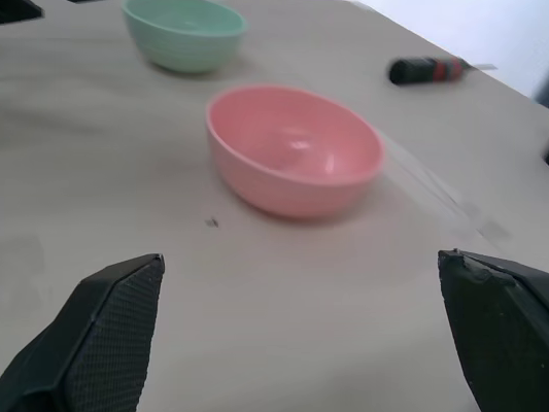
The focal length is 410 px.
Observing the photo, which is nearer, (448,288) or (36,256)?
(448,288)

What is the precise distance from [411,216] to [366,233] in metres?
0.055

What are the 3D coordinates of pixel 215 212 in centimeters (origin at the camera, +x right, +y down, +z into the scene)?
(-4.2, 0.5, 28.9)

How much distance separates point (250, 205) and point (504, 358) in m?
0.239

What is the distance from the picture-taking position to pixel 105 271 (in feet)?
0.270

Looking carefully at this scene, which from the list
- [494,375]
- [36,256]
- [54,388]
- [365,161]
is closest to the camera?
[54,388]

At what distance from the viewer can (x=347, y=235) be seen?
0.302 meters

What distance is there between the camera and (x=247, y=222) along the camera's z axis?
0.288 m

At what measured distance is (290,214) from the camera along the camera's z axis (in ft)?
0.933

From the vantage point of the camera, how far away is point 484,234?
35.2 centimetres

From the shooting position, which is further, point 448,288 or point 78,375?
point 448,288

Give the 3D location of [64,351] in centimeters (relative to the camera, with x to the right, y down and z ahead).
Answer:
(-3.1, 2.2, 5.9)

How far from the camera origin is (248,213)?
11.63 inches

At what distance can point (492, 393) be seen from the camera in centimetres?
7.5

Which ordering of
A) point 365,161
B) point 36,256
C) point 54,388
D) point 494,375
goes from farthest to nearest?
point 365,161, point 36,256, point 494,375, point 54,388

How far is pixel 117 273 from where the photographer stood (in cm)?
8.0

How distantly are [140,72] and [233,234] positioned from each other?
239 mm

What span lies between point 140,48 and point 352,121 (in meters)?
0.229

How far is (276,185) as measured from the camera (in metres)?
0.259

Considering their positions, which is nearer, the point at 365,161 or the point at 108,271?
the point at 108,271

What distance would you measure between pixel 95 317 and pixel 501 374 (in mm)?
72

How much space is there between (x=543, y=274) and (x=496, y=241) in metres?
0.307

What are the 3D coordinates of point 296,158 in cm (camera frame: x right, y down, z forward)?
(1.8, -4.1, 35.1)
